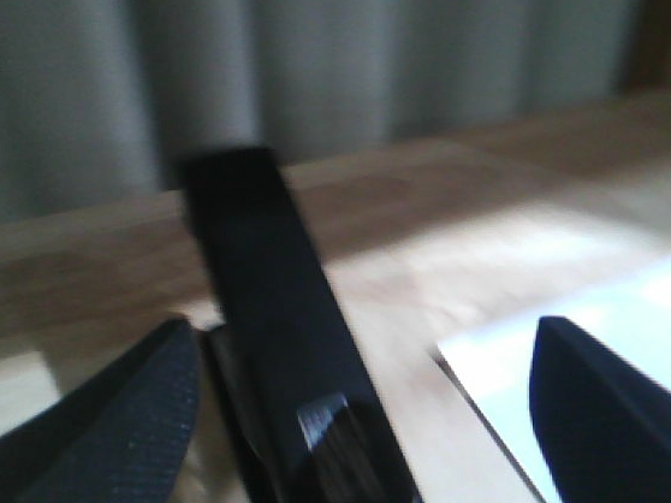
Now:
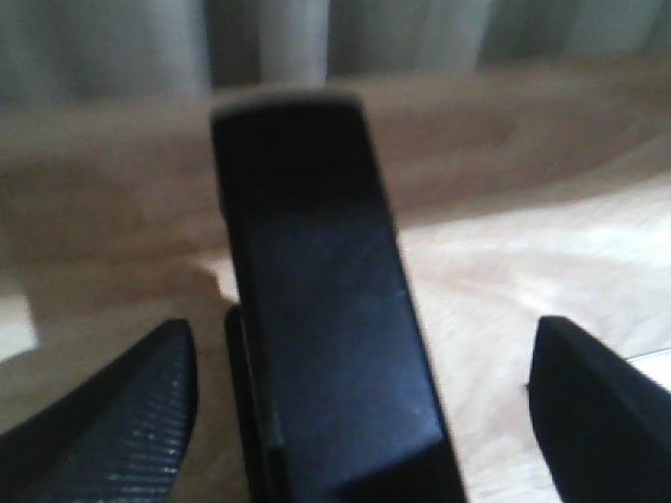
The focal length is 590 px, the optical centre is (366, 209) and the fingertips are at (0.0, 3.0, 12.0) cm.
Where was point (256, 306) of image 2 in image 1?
[224, 282]
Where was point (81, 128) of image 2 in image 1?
[65, 230]
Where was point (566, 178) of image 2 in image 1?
[449, 214]
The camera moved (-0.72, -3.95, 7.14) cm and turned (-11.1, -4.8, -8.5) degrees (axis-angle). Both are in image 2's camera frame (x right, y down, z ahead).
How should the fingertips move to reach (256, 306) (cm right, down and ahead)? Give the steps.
Match in image 1: (224, 282)
Lens distortion: small
With the camera's turn undone = (224, 282) rotated by (11.1, 4.8, 8.5) degrees = (275, 150)
Shift in y = 150 − 306 = -156 px
Pixels from centre = 150 − 209 = -59 px
Depth = (focal length × move down − pixels from centre × move ahead) ÷ shift = (590 × (-3.95) − (-59) × 7.14) ÷ (-156) = (-2330.5 − (-421.26)) ÷ (-156) = -1909.24 ÷ (-156) = 12.2 cm
Right of the camera = (x − centre x) × depth ÷ focal length = (256 − 366) × 12.2 ÷ 590 = -2.3 cm
Down from the camera = (y − centre y) × depth ÷ focal length = (306 − 209) × 12.2 ÷ 590 = 2.0 cm
Offset = (right, down, depth) − fingertips = (-2.3, 2.0, 12.2) − (0.0, 3.0, 12.0) = (-2.3, -1.0, 0.2) cm
Would closing now pinch that exact spot? maybe
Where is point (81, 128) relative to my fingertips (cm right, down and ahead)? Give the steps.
Match in image 1: (65, 230)
Lens distortion: small
With the camera's turn undone = (65, 230) rotated by (11.1, 4.8, 8.5) degrees = (128, 76)
Shift in y = 76 − 128 = -52 px
Pixels from centre = 76 − 209 = -133 px
Depth = (focal length × move down − pixels from centre × move ahead) ÷ shift = (590 × (-3.95) − (-133) × 7.14) ÷ (-52) = (-2330.5 − (-949.62)) ÷ (-52) = -1380.88 ÷ (-52) = 26.6 cm
Right of the camera = (x − centre x) × depth ÷ focal length = (81 − 366) × 26.6 ÷ 590 = -12.8 cm
Down from the camera = (y − centre y) × depth ÷ focal length = (128 − 209) × 26.6 ÷ 590 = -3.7 cm
Offset = (right, down, depth) − fingertips = (-12.8, -3.7, 26.6) − (0.0, 3.0, 12.0) = (-12.8, -6.7, 14.6) cm
Would closing now pinch that exact spot? no
